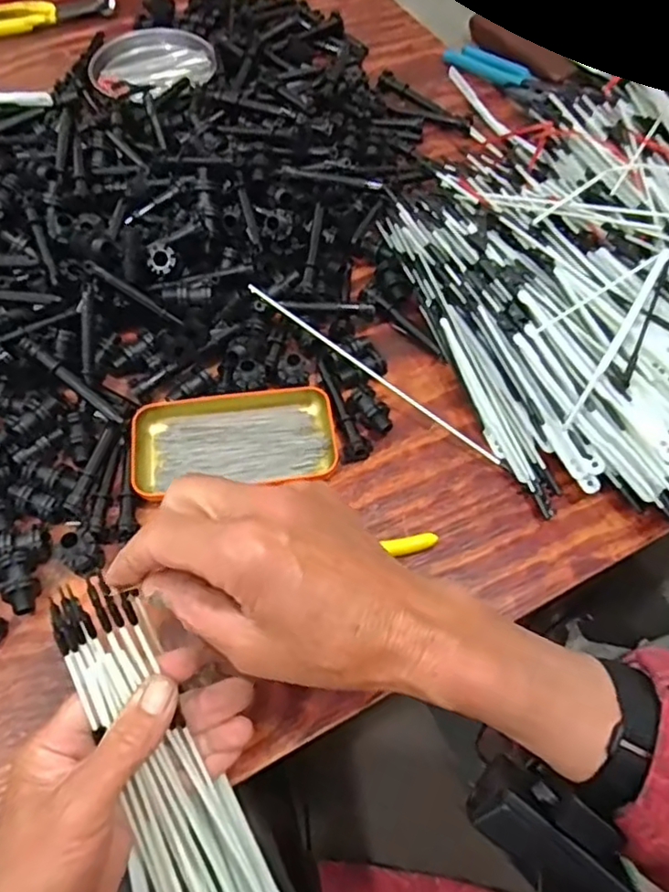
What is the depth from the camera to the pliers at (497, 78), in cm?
70.0
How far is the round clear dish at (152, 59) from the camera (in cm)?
69.9
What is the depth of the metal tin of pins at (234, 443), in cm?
46.8
